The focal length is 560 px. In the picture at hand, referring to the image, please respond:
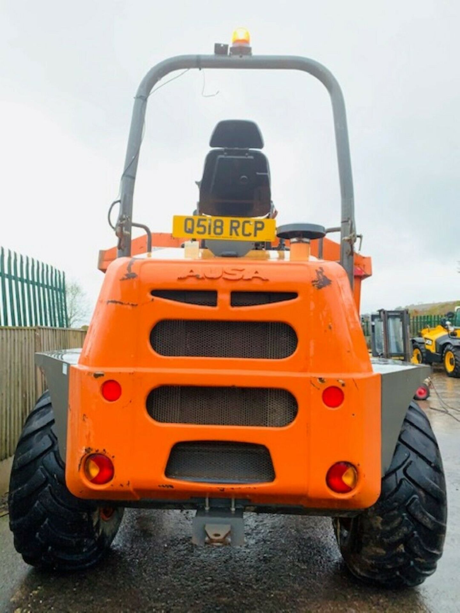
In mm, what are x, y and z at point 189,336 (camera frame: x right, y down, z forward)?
(-185, 138, 2557)

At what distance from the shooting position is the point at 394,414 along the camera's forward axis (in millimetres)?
2580

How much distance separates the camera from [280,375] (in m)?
2.43

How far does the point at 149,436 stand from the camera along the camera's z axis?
243 cm

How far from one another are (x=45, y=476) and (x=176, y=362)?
3.43 ft

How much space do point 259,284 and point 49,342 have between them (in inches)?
170

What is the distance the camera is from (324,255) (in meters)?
4.18

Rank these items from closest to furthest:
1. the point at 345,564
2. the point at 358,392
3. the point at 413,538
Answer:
the point at 358,392 < the point at 413,538 < the point at 345,564

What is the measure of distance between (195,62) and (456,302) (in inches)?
1546

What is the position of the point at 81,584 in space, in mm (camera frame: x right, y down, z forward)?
(-797, 1499, 3010)

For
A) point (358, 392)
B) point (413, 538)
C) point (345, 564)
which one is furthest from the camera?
point (345, 564)

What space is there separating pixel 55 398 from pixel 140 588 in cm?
116

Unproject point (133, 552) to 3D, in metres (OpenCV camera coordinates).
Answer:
(-0.60, 1.53, 3.47)

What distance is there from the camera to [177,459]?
8.23 feet

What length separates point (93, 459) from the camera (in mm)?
2432

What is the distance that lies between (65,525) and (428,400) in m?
10.9

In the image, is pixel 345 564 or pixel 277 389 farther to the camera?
pixel 345 564

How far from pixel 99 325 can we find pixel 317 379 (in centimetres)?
98

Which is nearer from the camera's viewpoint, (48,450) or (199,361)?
(199,361)

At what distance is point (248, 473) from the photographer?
8.16 ft

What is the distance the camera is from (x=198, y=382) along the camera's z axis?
246 cm

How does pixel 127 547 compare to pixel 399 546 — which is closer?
pixel 399 546

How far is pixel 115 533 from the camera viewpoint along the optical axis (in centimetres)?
347
